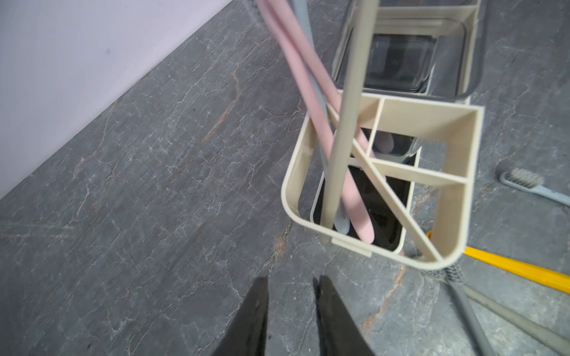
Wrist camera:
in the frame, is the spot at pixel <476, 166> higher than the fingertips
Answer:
Yes.
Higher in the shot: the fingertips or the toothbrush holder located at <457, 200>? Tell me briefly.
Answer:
The toothbrush holder located at <457, 200> is higher in the shot.
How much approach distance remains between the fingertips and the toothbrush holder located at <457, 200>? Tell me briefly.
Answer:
1.0 centimetres from the fingertips.
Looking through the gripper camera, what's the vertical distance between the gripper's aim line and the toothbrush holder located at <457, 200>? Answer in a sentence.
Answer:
That's 4.0 centimetres up, gripper frame.
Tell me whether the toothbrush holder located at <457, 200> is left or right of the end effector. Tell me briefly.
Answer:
Going by the photo, right.
